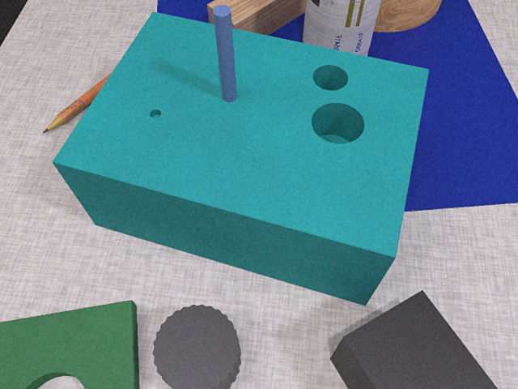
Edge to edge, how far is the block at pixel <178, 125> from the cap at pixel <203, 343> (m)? 0.034
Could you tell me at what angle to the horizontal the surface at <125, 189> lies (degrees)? 90
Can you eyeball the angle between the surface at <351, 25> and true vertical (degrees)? 0
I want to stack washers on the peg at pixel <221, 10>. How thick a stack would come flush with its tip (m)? 0.054
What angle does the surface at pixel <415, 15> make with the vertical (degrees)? 1
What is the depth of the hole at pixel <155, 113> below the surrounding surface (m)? 0.004
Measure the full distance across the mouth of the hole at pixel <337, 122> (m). 0.028
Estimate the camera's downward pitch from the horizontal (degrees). 59
